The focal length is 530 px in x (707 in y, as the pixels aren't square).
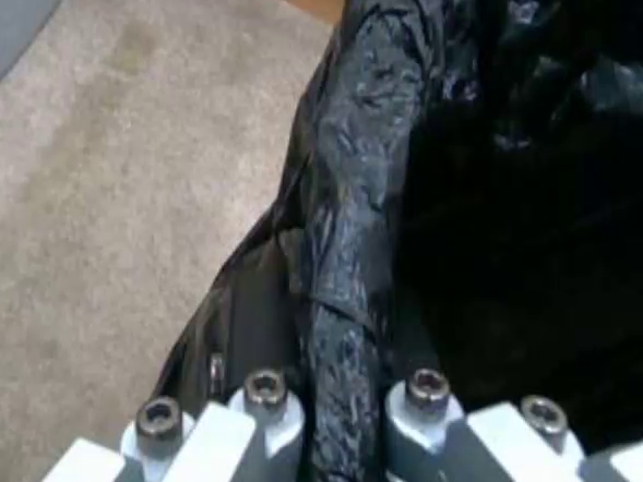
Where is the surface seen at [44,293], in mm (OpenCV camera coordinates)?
(-239, 34, 437)

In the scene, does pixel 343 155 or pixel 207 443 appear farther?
pixel 343 155

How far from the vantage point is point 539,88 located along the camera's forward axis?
0.182 metres

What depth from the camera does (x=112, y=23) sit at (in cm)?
66.6

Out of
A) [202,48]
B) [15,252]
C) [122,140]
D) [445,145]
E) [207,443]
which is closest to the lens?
[207,443]

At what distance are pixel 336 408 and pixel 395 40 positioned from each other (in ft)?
0.241

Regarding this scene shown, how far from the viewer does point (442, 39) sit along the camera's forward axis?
5.87 inches

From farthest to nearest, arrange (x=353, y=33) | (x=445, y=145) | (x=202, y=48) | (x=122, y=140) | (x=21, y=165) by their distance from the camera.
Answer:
(x=202, y=48), (x=122, y=140), (x=21, y=165), (x=445, y=145), (x=353, y=33)

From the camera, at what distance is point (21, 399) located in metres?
0.385

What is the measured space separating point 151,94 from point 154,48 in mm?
73

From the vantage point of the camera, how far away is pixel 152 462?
86 millimetres

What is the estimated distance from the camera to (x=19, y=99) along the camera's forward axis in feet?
1.772

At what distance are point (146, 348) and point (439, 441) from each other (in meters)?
0.399

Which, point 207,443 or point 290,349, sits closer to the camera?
point 207,443

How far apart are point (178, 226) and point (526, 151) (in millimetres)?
404

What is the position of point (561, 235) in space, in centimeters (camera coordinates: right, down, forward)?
(8.9, -0.1, 21.0)

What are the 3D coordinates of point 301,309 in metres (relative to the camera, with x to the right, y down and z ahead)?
(-0.004, 0.010, 0.104)

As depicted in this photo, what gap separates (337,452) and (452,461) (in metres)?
0.019

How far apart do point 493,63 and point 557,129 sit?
0.113ft

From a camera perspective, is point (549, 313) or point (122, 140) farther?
point (122, 140)

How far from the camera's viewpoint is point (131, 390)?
0.424 metres

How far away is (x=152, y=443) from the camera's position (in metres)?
0.086

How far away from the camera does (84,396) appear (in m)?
0.406
